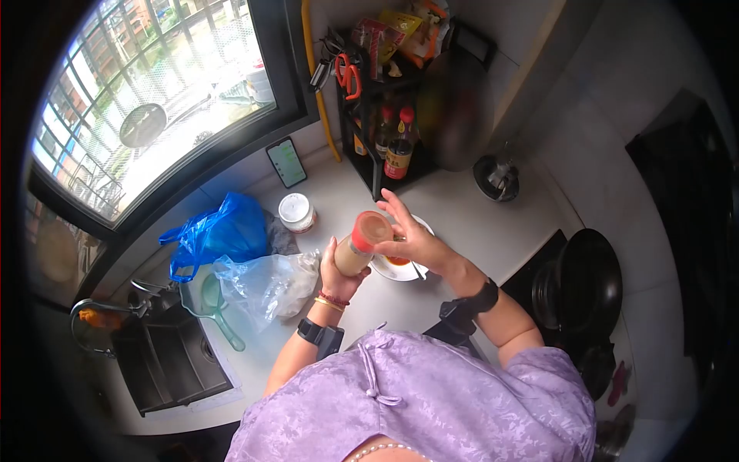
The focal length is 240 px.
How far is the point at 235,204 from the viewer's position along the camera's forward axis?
0.450 meters

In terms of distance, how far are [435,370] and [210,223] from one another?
46.7cm

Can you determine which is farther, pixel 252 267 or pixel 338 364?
pixel 252 267

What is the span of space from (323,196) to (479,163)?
497 millimetres

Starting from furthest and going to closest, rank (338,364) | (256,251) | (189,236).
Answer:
(256,251) > (189,236) > (338,364)

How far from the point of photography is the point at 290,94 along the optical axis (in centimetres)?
47.0

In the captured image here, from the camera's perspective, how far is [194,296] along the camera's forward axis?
536mm

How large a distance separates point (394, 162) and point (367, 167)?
4.33 inches

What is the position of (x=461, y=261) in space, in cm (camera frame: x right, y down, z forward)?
(10.8, 5.1, 32.3)

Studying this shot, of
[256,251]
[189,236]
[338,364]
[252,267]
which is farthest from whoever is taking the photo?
[256,251]

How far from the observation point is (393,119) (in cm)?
57.3

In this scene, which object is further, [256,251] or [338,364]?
[256,251]

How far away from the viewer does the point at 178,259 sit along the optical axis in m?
0.374

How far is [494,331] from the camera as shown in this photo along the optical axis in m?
0.326

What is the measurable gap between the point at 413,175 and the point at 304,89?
0.387 m

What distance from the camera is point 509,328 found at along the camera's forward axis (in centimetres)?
31.0

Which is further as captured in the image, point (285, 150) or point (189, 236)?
point (285, 150)

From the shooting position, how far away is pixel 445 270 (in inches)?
12.63

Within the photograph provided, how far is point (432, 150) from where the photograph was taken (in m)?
0.701

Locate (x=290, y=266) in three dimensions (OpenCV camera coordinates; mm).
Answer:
(-224, 95, 518)

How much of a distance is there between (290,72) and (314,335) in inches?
20.92

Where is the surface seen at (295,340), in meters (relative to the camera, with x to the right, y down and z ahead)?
(-0.159, 0.202, 0.361)

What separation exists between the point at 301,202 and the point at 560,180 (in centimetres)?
91.6
